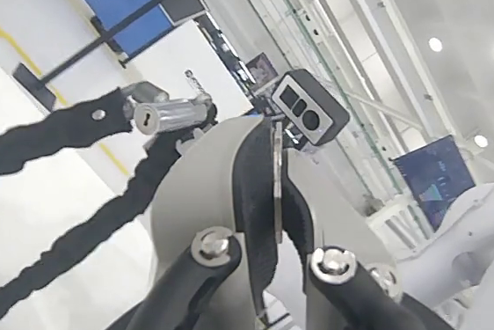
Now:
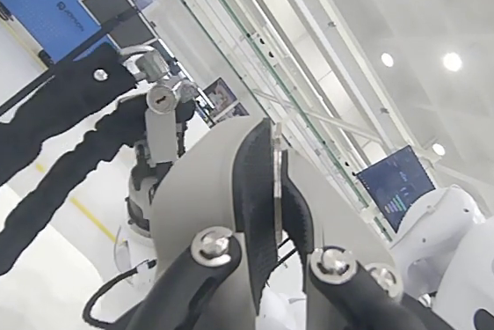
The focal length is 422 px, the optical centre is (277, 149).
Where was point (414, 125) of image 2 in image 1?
[457, 114]
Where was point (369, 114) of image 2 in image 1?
[412, 100]
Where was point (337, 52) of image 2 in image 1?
[384, 33]
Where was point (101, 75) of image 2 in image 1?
moved
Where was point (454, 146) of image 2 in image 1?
out of view
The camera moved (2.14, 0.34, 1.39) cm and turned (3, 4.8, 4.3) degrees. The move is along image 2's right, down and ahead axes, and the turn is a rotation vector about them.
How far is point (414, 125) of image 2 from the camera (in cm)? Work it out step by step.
In image 1: (457, 114)
Lens distortion: small
With the camera's turn undone = (457, 114) rotated by (-3, -4.8, -4.3) degrees = (414, 125)
Shift in x = 414 - 414 = 0 px, too small to triangulate
Depth by eye ≈ 644.1 cm
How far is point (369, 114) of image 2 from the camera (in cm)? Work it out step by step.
In image 1: (412, 100)
Lens distortion: small
With the camera's turn undone = (412, 100) rotated by (-3, -4.8, -4.3) degrees = (370, 115)
Shift in x = 370 - 369 = 1 px, too small to triangulate
Depth by eye ≈ 651.2 cm
